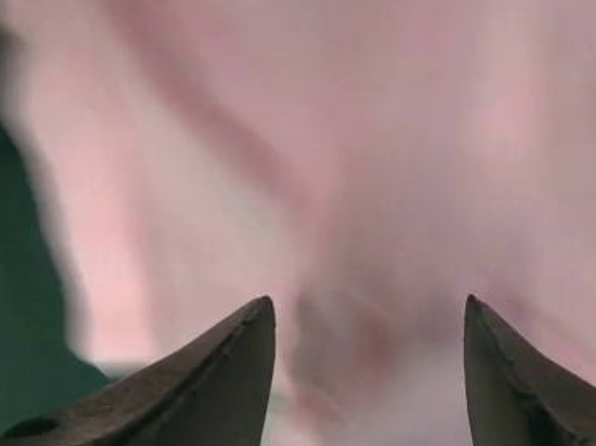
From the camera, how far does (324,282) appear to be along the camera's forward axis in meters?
0.17

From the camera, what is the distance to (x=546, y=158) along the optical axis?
5.78 inches

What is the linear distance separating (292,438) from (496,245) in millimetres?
87

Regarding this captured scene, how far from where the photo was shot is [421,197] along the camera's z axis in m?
0.16

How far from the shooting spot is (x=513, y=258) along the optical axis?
0.515 feet

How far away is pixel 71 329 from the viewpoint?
199 millimetres

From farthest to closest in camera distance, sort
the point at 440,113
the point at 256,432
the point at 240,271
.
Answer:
the point at 240,271, the point at 440,113, the point at 256,432

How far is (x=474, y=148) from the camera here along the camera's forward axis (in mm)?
151

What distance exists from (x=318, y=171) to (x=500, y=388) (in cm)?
8.5

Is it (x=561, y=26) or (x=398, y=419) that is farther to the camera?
(x=398, y=419)

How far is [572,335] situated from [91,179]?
0.447ft

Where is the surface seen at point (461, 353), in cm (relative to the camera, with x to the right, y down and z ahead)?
(4.5, 3.6, 16.9)

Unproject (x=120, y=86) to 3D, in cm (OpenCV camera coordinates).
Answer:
(-4.5, -3.5, 17.0)

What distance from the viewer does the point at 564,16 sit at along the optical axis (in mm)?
136

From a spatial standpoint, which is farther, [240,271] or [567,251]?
[240,271]

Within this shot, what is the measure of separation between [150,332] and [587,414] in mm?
142

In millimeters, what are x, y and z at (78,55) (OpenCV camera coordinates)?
(-55, -42, 170)

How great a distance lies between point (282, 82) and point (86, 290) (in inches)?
3.40

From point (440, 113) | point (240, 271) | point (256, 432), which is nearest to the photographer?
point (256, 432)

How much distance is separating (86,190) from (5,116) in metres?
0.03

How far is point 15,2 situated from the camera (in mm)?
166

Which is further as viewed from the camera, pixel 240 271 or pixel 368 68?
pixel 240 271

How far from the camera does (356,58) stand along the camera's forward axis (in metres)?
0.15
